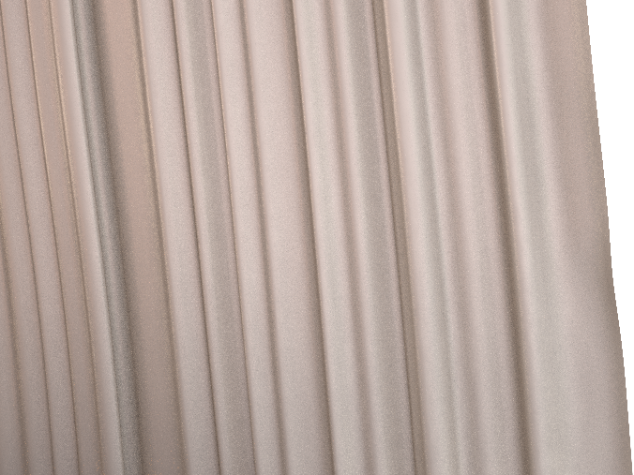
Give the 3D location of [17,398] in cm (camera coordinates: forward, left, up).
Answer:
(130, 47, -25)

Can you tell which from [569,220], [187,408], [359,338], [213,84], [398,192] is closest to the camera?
[569,220]

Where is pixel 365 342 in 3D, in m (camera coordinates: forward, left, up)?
(0.93, -0.05, -0.11)

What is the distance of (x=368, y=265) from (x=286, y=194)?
0.42ft

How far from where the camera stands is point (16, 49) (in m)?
1.17

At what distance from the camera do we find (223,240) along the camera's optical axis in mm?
1040

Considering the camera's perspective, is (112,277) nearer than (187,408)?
No

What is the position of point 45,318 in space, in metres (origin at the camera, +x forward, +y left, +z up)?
(1.23, 0.40, -0.12)

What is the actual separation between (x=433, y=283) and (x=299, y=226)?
0.58 feet

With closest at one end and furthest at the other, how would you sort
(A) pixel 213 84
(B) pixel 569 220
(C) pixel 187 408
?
1. (B) pixel 569 220
2. (A) pixel 213 84
3. (C) pixel 187 408

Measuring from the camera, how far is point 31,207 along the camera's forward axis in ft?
3.95

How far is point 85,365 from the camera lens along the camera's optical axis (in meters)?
1.20

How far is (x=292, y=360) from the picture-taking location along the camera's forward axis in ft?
3.23

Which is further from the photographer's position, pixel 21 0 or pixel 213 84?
pixel 21 0

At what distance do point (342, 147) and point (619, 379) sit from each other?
354mm

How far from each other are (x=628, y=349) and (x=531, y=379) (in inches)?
88.1

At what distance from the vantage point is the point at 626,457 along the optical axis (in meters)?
0.81

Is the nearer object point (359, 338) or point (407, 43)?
point (407, 43)

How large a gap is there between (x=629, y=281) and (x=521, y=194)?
3.31 metres

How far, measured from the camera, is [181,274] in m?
1.06

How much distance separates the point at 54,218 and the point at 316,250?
0.45 m

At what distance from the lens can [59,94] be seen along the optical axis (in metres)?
1.12

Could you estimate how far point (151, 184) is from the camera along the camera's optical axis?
1.07 meters
